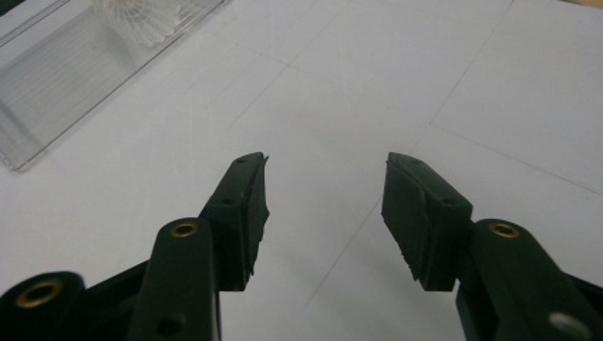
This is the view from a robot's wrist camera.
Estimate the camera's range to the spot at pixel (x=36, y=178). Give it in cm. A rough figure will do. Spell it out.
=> Twenty-four centimetres.
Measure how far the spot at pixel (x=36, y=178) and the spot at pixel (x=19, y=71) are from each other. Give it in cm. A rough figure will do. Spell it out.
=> Sixteen centimetres.
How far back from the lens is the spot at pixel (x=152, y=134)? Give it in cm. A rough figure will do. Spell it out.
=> Twenty-four centimetres.
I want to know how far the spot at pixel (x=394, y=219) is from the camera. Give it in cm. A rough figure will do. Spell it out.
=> Nine centimetres.
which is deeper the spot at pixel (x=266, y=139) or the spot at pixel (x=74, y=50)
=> The spot at pixel (x=74, y=50).
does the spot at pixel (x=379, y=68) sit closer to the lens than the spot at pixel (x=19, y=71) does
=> Yes.
